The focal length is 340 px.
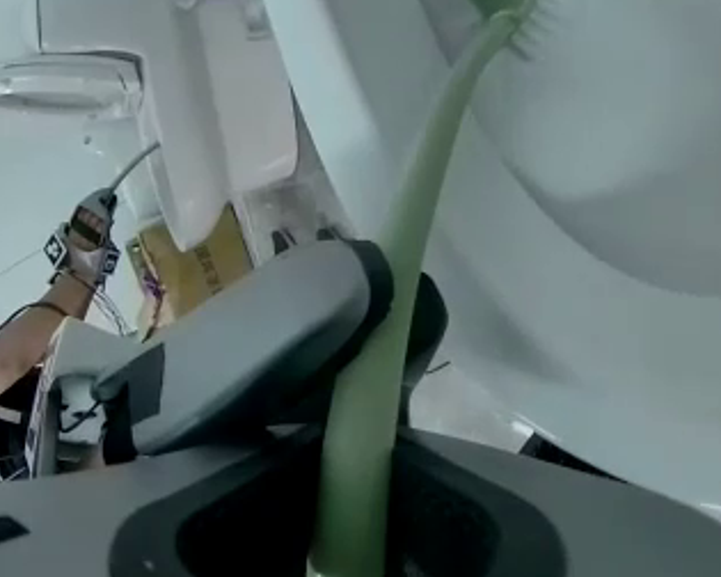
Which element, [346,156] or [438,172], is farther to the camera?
[346,156]

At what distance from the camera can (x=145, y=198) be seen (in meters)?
1.942

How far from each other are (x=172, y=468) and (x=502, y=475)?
0.078m

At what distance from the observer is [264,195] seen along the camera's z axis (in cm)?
141.3

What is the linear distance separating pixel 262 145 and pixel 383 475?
3.454ft

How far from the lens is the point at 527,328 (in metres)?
0.138

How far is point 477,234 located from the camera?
0.155 m

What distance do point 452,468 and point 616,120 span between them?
26.1cm

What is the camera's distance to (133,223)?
2446 mm

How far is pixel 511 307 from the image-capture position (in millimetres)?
143

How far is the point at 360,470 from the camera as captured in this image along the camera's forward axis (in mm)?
91

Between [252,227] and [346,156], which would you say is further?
[252,227]

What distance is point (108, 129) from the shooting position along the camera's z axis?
1614 millimetres

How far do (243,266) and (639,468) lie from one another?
186.5 centimetres

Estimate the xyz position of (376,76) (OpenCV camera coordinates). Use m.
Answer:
(0.009, -0.106, 0.155)

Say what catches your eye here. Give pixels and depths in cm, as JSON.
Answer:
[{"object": "handle", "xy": [387, 342], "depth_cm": 10.1}]

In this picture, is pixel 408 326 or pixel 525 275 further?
pixel 525 275

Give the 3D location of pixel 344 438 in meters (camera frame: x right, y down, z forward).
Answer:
(-0.004, 0.042, 0.094)
